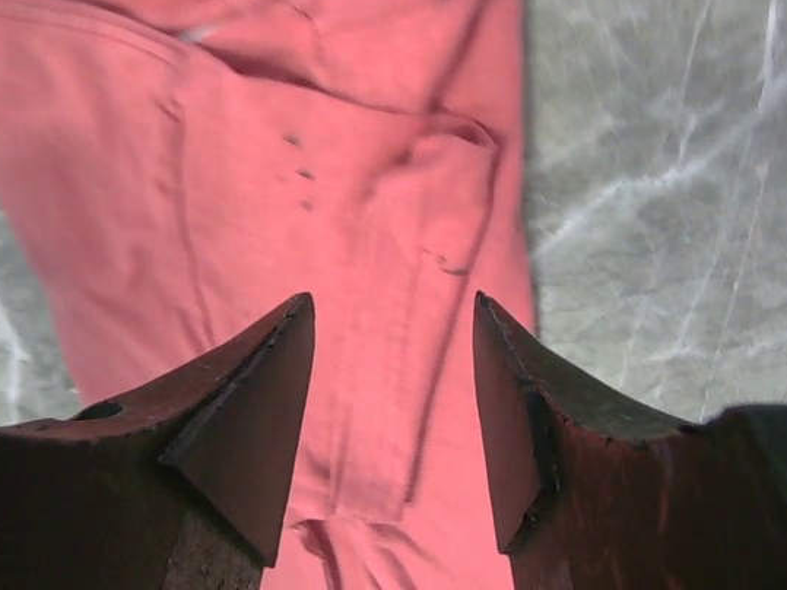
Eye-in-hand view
Exercise: find the lateral displacement from the fingertips to the red cloth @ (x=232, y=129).
(A) left 6.7 centimetres
(B) right 6.7 centimetres
=> A
How far is the red cloth from me, looking through this camera?
(A) 23.0 centimetres
(B) 44.1 centimetres
(C) 84.5 centimetres
(D) 12.0 centimetres
=> A
